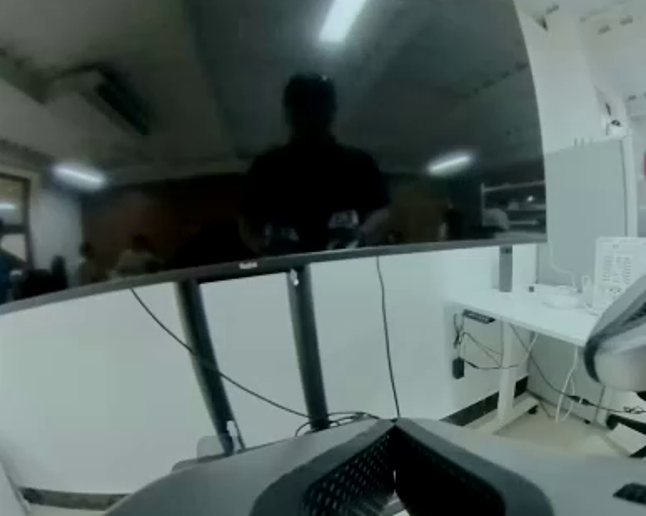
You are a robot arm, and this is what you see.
**In this picture, how far from the camera is pixel <620, 211>?**
Approx. 0.632 m

**need distance pixel <197, 151> to pixel <620, 211>**
Approx. 1.480 m

**How much larger is the depth of pixel <563, 169> than that of pixel <197, 151>?**
Approx. 0.573 m

**Distance between pixel <172, 373> and pixel <583, 237> please**
Approx. 1.813 m

